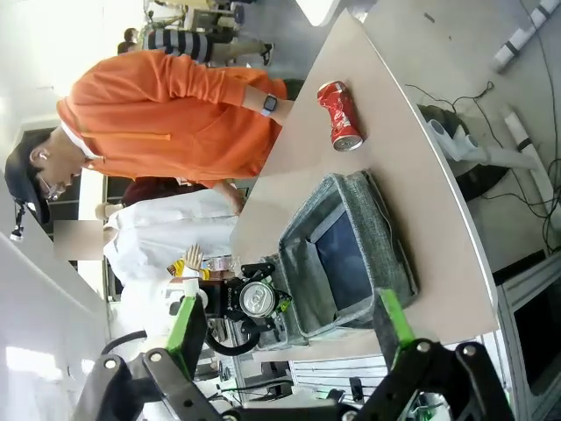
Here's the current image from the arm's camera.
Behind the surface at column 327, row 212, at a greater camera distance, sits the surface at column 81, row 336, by 2965 mm.
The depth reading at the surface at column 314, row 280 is 687 mm.
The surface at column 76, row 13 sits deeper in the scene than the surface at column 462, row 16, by 2036 mm.
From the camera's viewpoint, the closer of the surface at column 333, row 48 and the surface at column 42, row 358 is the surface at column 333, row 48.
